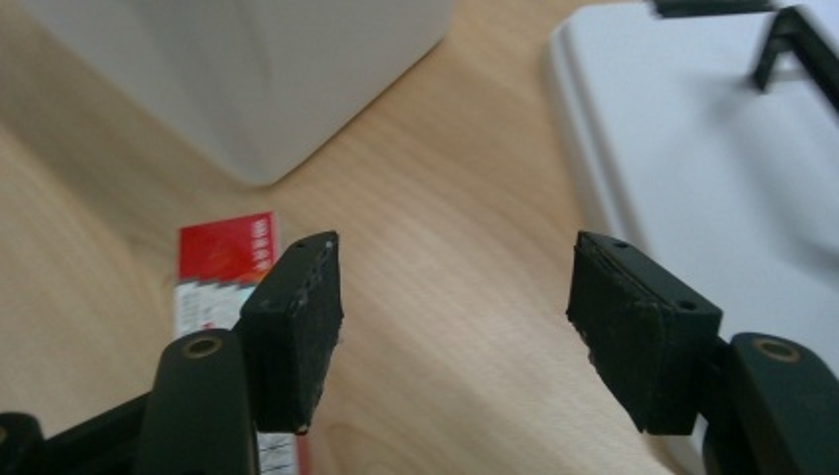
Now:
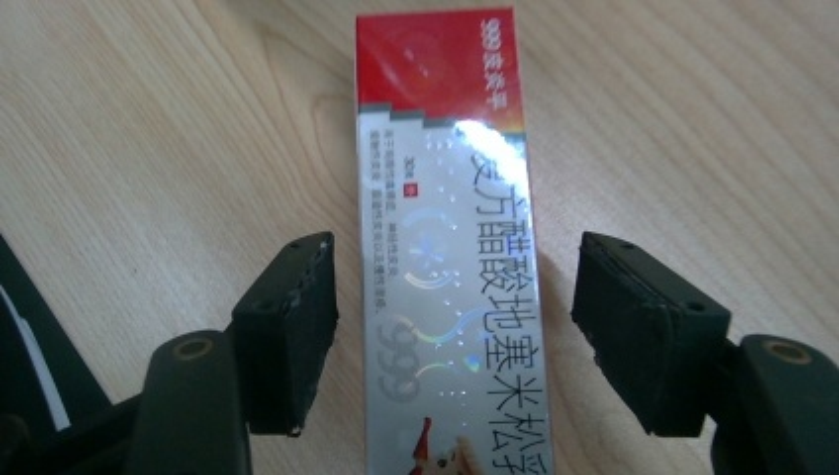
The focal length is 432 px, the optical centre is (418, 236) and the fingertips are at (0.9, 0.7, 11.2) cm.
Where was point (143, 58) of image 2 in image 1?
[42, 268]
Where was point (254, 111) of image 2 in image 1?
[121, 293]
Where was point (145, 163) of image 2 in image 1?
[34, 341]
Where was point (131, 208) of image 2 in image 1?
[16, 378]
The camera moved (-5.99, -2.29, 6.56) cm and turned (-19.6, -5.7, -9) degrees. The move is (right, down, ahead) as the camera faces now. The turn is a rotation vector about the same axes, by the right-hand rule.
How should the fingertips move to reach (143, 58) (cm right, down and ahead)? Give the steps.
In image 1: (42, 268)
Lens distortion: small
Without the rotation = (42, 268) rotated by (19.6, 5.7, 9) degrees = (105, 65)
Shift in x = 105 - 143 = -38 px
Pixels from centre = 105 - 418 = -313 px
Depth = (focal length * move right - pixels from centre * move ahead) / shift = (432 * (-5.99) - (-313) * 6.56) / (-38) = (-2587.68 - (-2053.28)) / (-38) = -534.4 / (-38) = 14.1 cm
Right of the camera: about -9.1 cm
Down from the camera: about -5.9 cm
Offset = (right, down, depth) - fingertips = (-9.1, -5.9, 14.1) - (0.9, 0.7, 11.2) = (-10.0, -6.6, 2.9) cm
Between the fingers? no
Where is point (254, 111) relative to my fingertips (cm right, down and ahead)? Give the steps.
In image 1: (121, 293)
Lens distortion: small
Without the rotation = (121, 293) rotated by (19.6, 5.7, 9) degrees = (179, 102)
Shift in x = 179 - 254 = -75 px
Pixels from centre = 179 - 418 = -239 px
Depth = (focal length * move right - pixels from centre * move ahead) / shift = (432 * (-5.99) - (-239) * 6.56) / (-75) = (-2587.68 - (-1567.84)) / (-75) = -1019.84 / (-75) = 13.6 cm
Right of the camera = (x - centre x) * depth / focal length = (254 - 418) * 13.6 / 432 = -5.2 cm
Down from the camera = (y - centre y) * depth / focal length = (111 - 236) * 13.6 / 432 = -3.9 cm
Offset = (right, down, depth) - fingertips = (-5.2, -3.9, 13.6) - (0.9, 0.7, 11.2) = (-6.1, -4.6, 2.4) cm
Between the fingers? no
